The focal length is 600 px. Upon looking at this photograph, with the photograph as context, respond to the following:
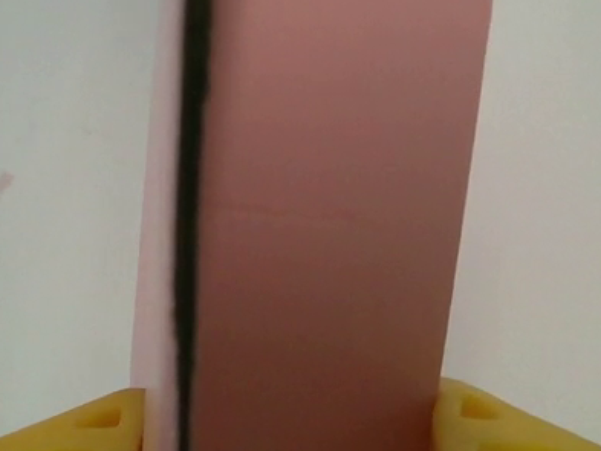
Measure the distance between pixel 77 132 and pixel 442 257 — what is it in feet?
1.139

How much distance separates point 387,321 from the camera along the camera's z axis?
0.249ft

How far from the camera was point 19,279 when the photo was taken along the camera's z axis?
388 mm

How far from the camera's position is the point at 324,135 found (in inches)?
2.73

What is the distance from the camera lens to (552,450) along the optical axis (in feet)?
0.239

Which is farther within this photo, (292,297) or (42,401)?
(42,401)

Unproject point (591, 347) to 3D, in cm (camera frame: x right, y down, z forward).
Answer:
(9.8, 4.1, 20.8)

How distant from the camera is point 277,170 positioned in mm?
69

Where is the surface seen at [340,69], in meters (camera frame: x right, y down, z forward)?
(0.005, -0.018, 0.069)

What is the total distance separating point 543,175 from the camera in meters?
0.224

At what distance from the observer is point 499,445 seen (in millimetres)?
74

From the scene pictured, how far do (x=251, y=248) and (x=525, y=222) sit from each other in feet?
0.588

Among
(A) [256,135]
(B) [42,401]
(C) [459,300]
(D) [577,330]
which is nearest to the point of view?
(A) [256,135]

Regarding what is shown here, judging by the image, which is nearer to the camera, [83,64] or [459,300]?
[459,300]

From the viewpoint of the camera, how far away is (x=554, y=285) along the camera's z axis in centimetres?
21.7

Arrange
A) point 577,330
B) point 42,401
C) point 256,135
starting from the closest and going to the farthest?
1. point 256,135
2. point 577,330
3. point 42,401

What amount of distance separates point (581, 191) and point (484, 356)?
69 mm

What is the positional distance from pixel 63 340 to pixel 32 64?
0.199 metres

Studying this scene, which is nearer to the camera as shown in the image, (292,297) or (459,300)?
(292,297)

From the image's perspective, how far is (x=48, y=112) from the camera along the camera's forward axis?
1.303ft

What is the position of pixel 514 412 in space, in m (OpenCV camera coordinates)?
(0.029, 0.025, 0.083)
